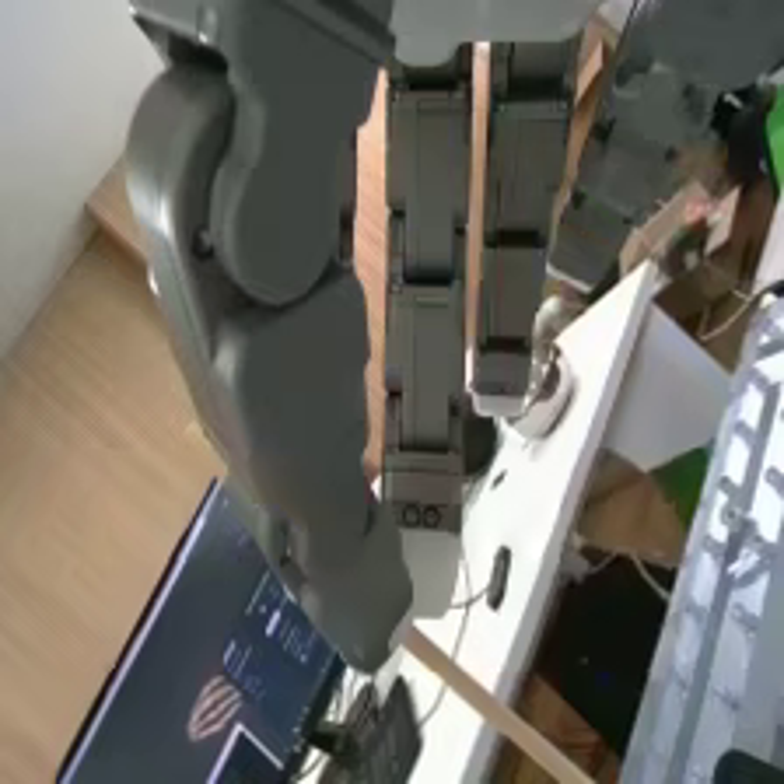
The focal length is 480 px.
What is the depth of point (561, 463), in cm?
59.7
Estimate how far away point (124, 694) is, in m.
0.79
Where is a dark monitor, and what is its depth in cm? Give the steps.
Pixel: (222, 680)
Opposite edges: (133, 631), (313, 726)
Size in the image = sqrt((313 - 133)^2 + (726 - 631)^2) = 204 px
Actual size: about 33.0 cm
Depth = focal length * actual size / size in the image = 480 * 33.0 / 204 = 77.6 cm
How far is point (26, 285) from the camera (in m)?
2.26
